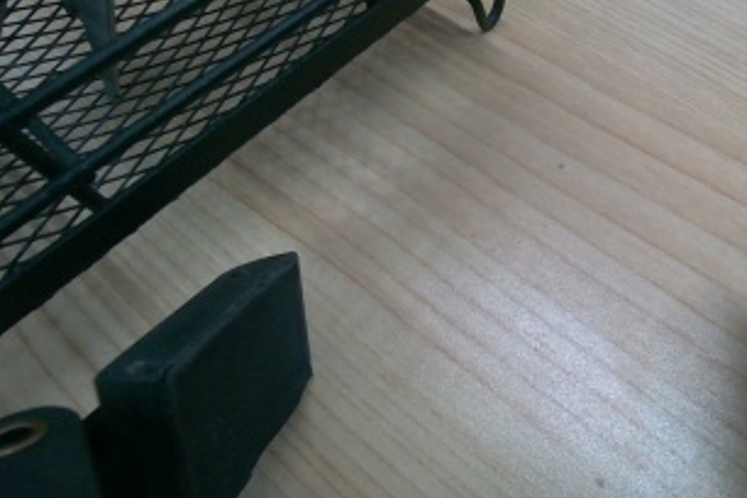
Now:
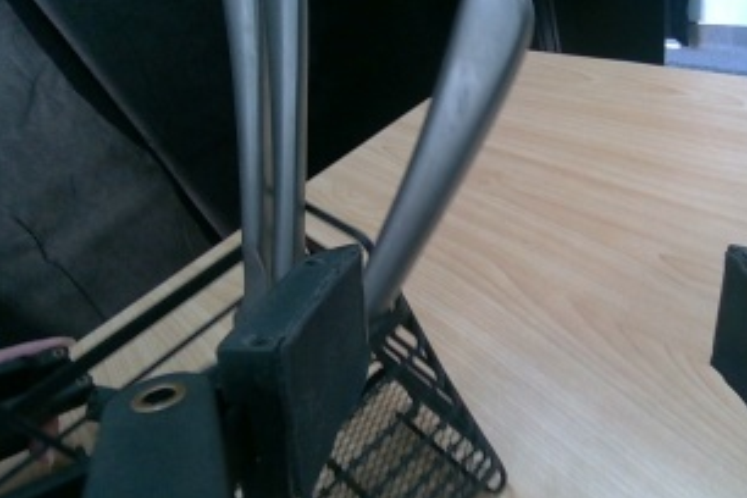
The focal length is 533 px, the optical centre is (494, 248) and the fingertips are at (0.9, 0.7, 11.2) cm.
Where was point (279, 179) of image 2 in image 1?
out of view
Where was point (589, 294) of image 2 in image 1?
out of view
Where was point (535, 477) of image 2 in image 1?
[551, 15]
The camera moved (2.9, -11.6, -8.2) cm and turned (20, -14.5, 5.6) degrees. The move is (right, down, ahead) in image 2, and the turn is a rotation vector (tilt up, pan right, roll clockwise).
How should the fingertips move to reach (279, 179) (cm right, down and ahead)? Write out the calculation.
In image 1: out of view, so can't triangulate
Depth by eye ≈ 15.5 cm
Right of the camera = (x − centre x) × depth / focal length = (279 − 494) × 15.5 / 533 = -6.3 cm
Down from the camera = (y − centre y) × depth / focal length = (179 − 248) × 15.5 / 533 = -2.0 cm
Offset = (right, down, depth) − fingertips = (-6.3, -2.0, 15.5) − (0.9, 0.7, 11.2) = (-7.2, -2.7, 4.3) cm
If I closed now, would that point be between the fingertips? no
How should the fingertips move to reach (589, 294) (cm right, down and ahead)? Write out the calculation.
In image 1: out of view, so can't triangulate
Depth by eye ≈ 30.6 cm
Right of the camera = (x − centre x) × depth / focal length = (589 − 494) × 30.6 / 533 = 5.5 cm
Down from the camera = (y − centre y) × depth / focal length = (294 − 248) × 30.6 / 533 = 2.6 cm
Offset = (right, down, depth) − fingertips = (5.5, 2.6, 30.6) − (0.9, 0.7, 11.2) = (4.6, 1.9, 19.4) cm
If I closed now, would that point be between the fingertips? no
